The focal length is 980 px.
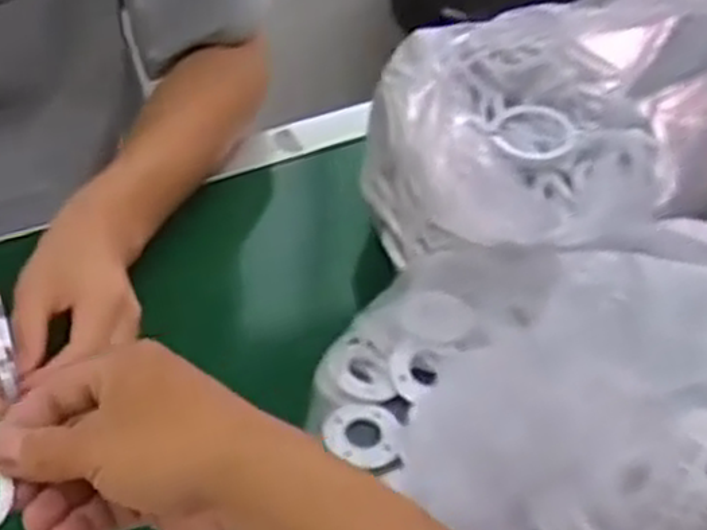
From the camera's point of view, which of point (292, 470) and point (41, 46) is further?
point (41, 46)

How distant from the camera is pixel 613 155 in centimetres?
59.8

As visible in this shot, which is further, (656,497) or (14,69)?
(14,69)

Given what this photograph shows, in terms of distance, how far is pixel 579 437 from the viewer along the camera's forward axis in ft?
1.622

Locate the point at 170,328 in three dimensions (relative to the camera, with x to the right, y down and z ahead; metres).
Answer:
(-0.208, 0.073, 1.093)

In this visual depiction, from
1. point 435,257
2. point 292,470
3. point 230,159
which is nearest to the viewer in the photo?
point 292,470

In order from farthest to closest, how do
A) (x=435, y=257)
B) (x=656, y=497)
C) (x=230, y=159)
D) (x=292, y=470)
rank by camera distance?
(x=230, y=159) → (x=435, y=257) → (x=656, y=497) → (x=292, y=470)

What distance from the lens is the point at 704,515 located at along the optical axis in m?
0.459

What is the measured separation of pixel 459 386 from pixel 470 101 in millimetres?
195

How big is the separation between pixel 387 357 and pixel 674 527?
0.611 ft

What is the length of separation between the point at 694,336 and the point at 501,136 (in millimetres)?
169

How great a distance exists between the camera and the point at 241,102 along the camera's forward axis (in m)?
0.733

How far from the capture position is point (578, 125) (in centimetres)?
62.1

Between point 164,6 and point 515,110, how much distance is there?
0.843 ft

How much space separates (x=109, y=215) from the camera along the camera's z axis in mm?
586

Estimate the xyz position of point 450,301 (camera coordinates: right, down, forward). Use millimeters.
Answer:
(57, 23, 591)

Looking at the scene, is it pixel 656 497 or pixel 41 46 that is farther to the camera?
pixel 41 46

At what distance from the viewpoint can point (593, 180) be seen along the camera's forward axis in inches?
23.46

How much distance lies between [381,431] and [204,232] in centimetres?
57.1

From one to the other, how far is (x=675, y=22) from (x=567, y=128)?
0.113 meters

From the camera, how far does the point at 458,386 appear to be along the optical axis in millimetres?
522

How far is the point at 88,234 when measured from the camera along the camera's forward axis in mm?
563

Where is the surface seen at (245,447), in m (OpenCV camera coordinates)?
(-0.038, 0.064, 0.336)
